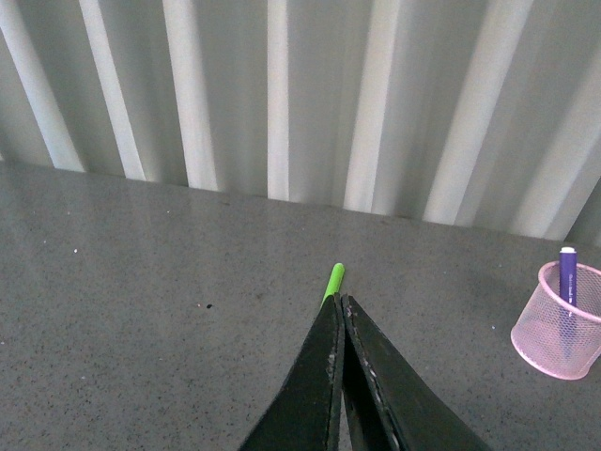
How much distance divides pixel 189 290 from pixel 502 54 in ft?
1.672

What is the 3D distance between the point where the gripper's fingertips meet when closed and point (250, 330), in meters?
0.346

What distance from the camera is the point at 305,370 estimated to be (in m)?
0.069

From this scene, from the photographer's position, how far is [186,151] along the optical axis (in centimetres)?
66.7

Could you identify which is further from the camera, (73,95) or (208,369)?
(73,95)

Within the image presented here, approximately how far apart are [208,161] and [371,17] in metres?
0.348

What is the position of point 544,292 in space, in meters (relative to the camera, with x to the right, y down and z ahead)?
(0.252, 0.064, 0.384)

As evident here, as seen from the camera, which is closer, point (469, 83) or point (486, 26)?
point (486, 26)

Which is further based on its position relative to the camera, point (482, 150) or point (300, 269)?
point (482, 150)

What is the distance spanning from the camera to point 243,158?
0.680 meters

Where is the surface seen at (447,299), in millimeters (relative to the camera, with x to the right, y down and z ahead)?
(192, 89, 489)

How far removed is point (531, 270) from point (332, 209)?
32.4cm

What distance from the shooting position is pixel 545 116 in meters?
0.564

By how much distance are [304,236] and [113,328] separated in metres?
0.298

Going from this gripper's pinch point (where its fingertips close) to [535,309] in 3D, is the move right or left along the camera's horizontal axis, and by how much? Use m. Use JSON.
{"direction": "right", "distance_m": 0.241}

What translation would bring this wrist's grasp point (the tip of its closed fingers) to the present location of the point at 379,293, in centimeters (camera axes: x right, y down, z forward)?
(9.5, 6.1, 39.1)

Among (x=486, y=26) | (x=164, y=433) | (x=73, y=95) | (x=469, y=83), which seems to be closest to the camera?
(x=164, y=433)

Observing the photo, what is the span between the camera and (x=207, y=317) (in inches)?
17.40

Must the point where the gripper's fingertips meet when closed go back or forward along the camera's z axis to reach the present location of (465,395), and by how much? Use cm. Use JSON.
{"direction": "forward", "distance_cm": 27.2}

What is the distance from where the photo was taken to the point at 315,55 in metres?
0.546

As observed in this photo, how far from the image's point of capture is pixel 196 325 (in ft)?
1.411

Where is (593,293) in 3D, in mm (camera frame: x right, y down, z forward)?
(323, 69, 411)

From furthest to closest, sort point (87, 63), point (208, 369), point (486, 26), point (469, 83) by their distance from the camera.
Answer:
1. point (87, 63)
2. point (469, 83)
3. point (486, 26)
4. point (208, 369)

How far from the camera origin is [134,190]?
0.694 m

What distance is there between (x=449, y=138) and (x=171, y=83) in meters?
0.461

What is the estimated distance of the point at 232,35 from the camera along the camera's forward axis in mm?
561

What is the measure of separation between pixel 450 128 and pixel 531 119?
4.81 inches
